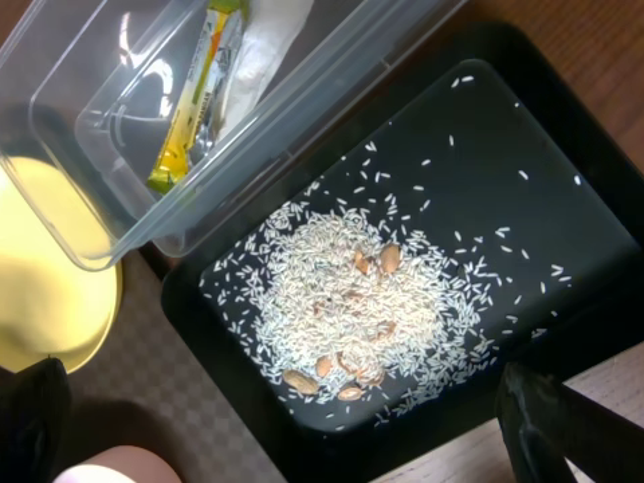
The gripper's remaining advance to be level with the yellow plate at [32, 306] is 10 in.
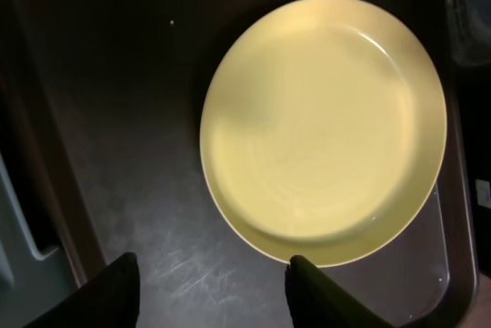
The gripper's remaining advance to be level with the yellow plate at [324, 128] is 5 in.
